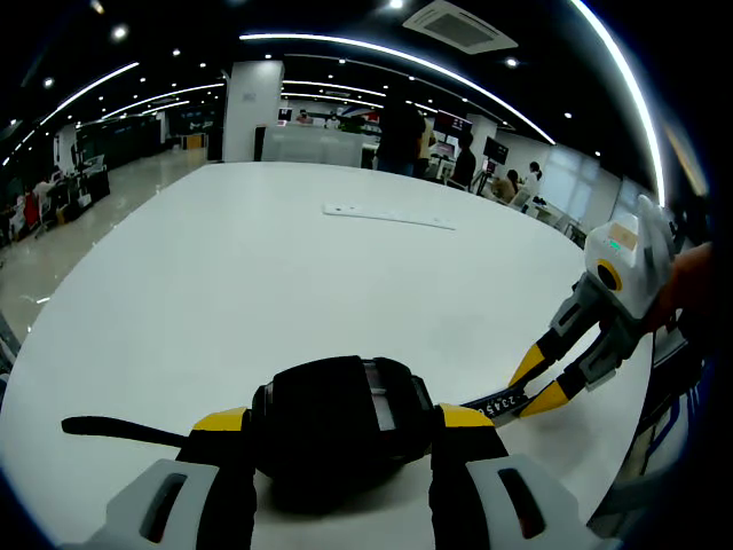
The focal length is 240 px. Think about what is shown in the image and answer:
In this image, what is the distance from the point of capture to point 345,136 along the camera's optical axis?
3.310 ft

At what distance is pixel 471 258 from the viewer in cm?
37.8

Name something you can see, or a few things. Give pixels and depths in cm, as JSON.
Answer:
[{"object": "black tape measure case", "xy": [341, 418], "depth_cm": 7.4}]

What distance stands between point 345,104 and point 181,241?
21.479 ft

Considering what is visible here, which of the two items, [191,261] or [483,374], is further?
[191,261]

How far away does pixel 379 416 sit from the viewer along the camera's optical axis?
7.7cm

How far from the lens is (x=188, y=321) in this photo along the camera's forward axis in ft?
0.610

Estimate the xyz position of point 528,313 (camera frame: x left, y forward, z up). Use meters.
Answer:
(-0.245, 0.283, -0.031)

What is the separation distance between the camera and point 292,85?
4261 mm

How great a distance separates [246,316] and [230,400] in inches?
3.28

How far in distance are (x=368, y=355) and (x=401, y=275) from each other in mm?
133

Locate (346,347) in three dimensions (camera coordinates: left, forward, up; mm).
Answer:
(8, 199, -47)

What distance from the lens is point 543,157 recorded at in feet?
13.114

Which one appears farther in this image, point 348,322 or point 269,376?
point 348,322

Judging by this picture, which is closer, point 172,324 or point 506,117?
point 172,324

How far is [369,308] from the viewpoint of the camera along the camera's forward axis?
241 millimetres

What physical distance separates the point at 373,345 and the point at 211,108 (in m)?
5.836

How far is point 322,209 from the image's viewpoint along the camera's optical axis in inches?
17.09
